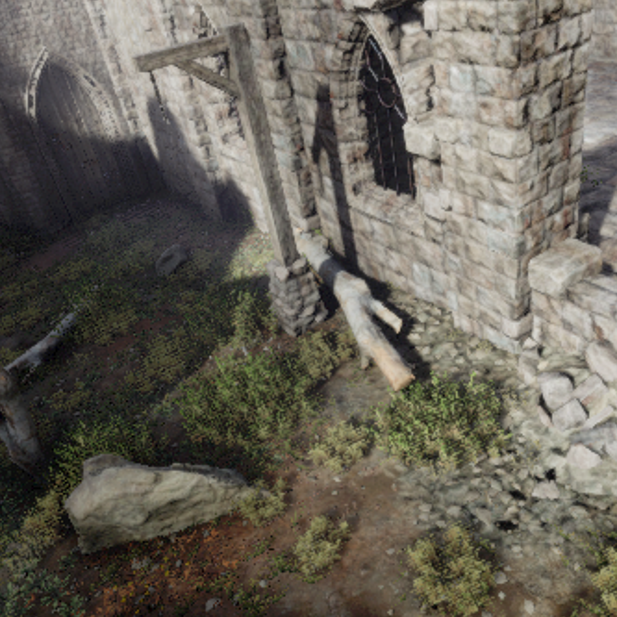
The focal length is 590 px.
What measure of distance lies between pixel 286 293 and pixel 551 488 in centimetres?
524

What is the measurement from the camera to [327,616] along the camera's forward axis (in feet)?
18.6

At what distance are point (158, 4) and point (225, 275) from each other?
20.1 ft

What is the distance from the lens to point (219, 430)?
8161 millimetres

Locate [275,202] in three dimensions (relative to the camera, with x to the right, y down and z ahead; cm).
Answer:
(-46, -162, 924)

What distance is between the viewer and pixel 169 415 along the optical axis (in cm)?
909

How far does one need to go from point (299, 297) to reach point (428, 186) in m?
2.83

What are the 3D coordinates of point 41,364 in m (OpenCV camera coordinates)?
(-4.74, 1.01, 11.47)

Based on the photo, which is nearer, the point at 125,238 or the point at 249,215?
the point at 249,215

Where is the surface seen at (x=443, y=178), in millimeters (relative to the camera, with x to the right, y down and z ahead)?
(1871, -1764, 7905)

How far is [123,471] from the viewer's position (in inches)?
266

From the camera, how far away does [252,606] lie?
5948 mm

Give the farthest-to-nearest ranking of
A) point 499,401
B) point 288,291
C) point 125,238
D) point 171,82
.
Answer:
point 125,238 → point 171,82 → point 288,291 → point 499,401

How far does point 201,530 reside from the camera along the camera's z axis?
706 centimetres

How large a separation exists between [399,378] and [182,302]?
6.03 m

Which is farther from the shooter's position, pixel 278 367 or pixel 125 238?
pixel 125 238

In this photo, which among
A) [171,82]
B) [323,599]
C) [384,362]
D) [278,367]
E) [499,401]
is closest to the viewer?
[323,599]

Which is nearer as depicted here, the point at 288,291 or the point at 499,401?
the point at 499,401

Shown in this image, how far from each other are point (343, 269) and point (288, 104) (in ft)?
10.3

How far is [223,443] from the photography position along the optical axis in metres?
8.20

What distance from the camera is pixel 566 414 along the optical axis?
6444 millimetres

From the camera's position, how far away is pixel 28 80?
17.5 m

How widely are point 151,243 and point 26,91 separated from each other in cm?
596
